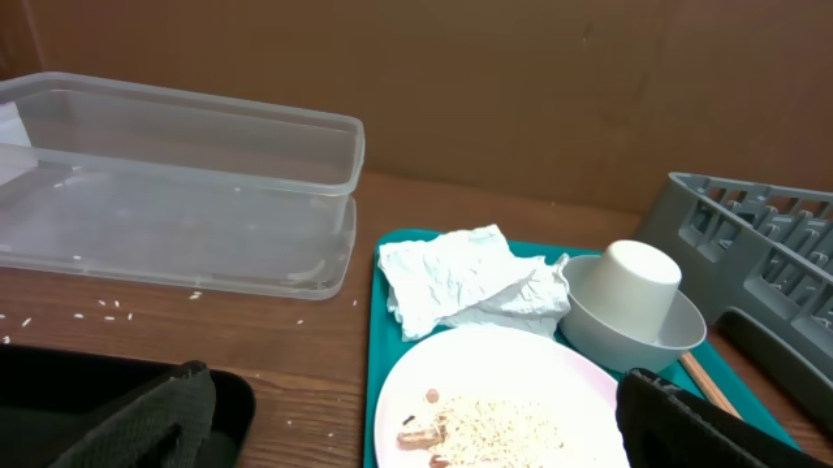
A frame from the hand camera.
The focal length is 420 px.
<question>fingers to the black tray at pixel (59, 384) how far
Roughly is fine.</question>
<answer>0.24 m</answer>
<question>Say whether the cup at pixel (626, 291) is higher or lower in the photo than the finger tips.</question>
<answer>higher</answer>
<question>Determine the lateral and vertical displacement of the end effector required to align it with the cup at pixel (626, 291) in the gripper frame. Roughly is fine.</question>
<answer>right 0.16 m / down 0.11 m</answer>
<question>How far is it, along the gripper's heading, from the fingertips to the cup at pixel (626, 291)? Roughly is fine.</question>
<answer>0.20 m</answer>
